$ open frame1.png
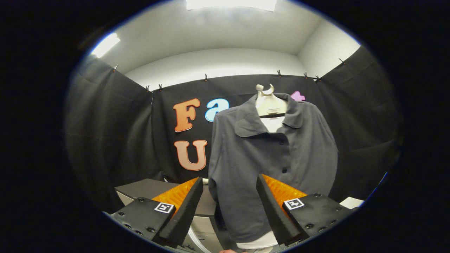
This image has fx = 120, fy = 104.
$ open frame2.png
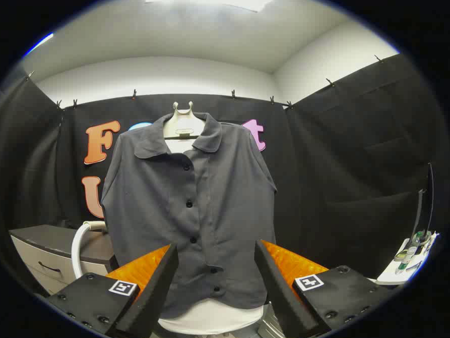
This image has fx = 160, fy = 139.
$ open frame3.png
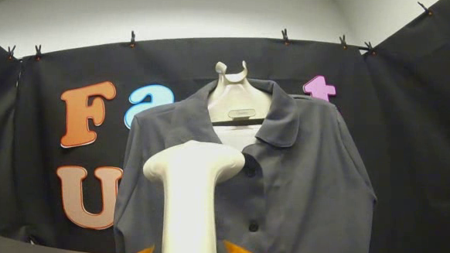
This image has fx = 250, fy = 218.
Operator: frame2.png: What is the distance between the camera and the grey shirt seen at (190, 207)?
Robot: Around 36.6 cm.
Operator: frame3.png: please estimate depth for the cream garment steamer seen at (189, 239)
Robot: Around 12.3 cm.
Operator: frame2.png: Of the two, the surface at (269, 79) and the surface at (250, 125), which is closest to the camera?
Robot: The surface at (250, 125).
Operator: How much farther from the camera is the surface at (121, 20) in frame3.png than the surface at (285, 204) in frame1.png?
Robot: 156.3 cm.
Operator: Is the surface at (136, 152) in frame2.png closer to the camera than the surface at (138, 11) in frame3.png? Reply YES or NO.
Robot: YES.
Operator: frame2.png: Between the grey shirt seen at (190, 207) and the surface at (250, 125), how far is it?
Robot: Around 105.6 cm.
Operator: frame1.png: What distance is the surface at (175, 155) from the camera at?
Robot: Around 98.3 cm.
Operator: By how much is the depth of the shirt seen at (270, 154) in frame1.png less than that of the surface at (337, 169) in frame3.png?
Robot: 10.3 cm.
